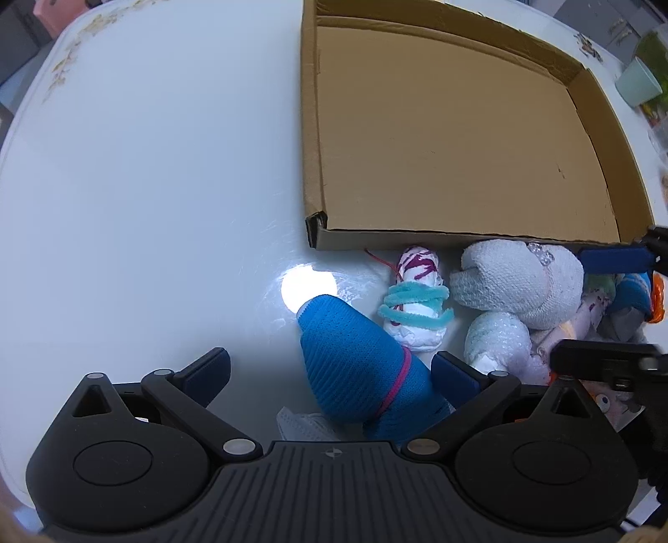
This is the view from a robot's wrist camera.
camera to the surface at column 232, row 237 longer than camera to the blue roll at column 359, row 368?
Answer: yes
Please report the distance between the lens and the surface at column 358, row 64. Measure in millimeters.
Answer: 193 millimeters
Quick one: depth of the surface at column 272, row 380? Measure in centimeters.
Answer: 15.8 centimeters
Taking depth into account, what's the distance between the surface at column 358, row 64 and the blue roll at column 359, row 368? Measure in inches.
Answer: 8.3 inches
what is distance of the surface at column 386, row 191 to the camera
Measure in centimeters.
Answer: 17.8 centimeters
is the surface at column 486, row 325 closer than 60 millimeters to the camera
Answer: no
